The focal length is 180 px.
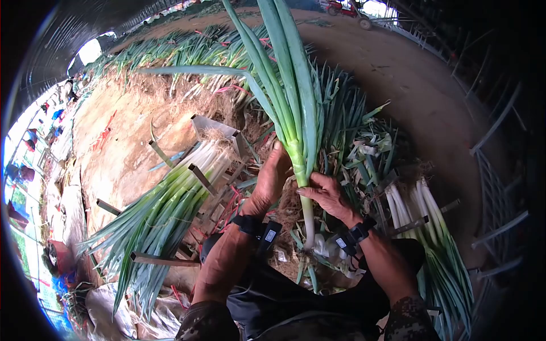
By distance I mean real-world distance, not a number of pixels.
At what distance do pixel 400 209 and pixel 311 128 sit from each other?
617mm

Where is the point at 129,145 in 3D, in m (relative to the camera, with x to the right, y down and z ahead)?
(-1.286, -0.217, 1.203)

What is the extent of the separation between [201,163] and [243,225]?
1.670 feet

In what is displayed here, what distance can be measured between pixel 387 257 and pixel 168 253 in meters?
0.700

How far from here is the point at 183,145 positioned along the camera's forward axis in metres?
1.132

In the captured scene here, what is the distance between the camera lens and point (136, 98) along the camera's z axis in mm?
1504

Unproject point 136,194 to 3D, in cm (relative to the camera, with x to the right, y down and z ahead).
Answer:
(-96.2, 18.1, 96.7)

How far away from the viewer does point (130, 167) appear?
1.094 meters

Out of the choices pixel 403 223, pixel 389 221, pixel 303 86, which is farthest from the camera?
pixel 389 221

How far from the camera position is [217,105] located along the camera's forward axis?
112.7 centimetres

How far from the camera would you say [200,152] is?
81.2 cm

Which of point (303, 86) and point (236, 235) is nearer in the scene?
point (303, 86)

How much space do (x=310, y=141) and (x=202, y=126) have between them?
70.1 centimetres

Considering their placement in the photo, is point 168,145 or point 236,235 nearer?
point 236,235

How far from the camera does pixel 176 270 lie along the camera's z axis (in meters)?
0.729

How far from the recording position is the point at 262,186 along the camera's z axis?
357mm

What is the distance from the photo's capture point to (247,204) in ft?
1.183

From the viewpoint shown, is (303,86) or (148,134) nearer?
(303,86)

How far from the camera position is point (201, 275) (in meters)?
0.281

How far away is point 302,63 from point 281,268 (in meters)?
0.830

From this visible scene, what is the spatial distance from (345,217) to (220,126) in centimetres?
69.8

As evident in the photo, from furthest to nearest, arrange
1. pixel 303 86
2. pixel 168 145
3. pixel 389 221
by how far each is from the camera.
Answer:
pixel 168 145
pixel 389 221
pixel 303 86

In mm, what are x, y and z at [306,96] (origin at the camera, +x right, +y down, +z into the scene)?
(68, -136, 302)
